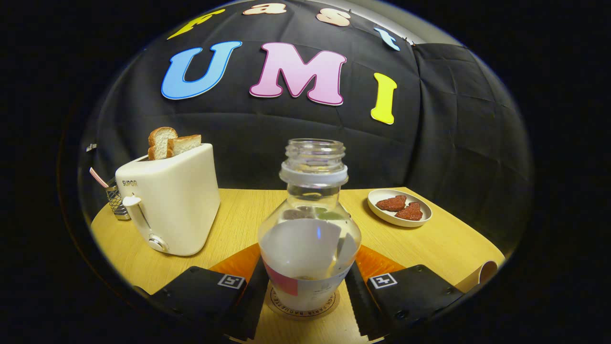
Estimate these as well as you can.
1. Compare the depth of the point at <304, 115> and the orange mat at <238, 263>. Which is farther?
the point at <304, 115>
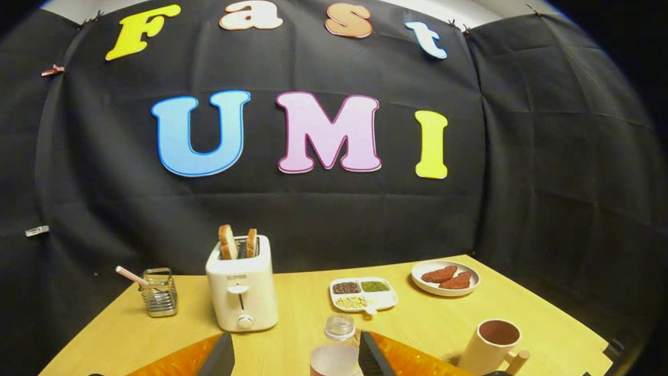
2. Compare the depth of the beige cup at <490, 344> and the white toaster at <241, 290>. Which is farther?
the white toaster
